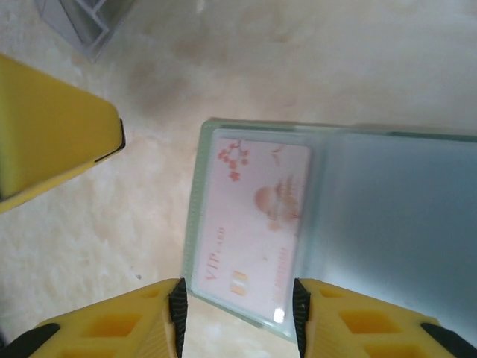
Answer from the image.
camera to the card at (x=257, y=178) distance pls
Around 0.157 m
